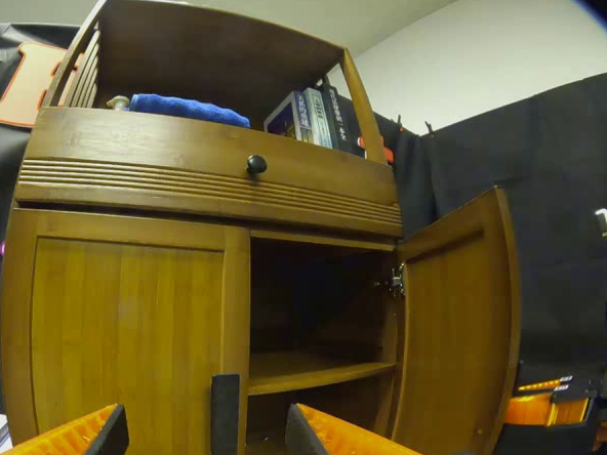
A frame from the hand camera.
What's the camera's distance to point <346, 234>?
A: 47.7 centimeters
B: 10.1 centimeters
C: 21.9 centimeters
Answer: A
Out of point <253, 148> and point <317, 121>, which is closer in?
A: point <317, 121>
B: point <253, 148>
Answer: B
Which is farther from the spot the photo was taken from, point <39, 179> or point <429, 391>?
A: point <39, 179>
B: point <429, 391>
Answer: B
